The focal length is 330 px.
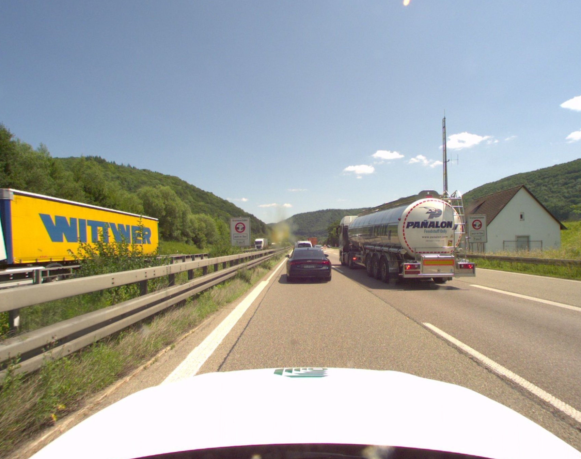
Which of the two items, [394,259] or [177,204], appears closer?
[394,259]

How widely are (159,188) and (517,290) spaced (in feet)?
217

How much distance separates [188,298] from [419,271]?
723 centimetres

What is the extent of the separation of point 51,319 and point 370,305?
642 cm

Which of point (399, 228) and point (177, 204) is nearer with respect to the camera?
point (399, 228)

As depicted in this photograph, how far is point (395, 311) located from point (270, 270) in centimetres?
1324

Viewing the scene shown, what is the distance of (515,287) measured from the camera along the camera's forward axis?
10.9 metres

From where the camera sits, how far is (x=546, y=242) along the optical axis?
3061cm

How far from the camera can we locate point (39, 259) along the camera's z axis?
14.1m

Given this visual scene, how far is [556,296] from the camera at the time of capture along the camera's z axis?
357 inches

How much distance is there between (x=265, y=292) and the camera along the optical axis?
1064 cm

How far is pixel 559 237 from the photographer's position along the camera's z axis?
30.5 metres

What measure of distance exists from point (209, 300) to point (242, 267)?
4.43m

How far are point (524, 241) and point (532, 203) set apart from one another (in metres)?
3.69

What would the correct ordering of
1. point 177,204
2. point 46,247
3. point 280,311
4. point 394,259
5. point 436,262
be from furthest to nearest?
1. point 177,204
2. point 46,247
3. point 394,259
4. point 436,262
5. point 280,311

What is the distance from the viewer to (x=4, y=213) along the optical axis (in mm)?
12850

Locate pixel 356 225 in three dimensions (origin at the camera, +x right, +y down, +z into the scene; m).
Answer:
(3.92, -0.21, 19.47)

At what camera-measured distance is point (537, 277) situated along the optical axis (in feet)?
46.2

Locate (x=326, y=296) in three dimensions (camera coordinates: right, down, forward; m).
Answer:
(1.06, 1.95, 9.57)

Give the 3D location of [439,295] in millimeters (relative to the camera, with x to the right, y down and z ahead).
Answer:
(4453, 1945, 9731)

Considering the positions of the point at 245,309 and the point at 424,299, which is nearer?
the point at 245,309

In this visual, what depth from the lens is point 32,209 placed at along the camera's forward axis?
46.1ft

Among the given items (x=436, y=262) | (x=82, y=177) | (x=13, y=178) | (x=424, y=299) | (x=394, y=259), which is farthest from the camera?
(x=82, y=177)
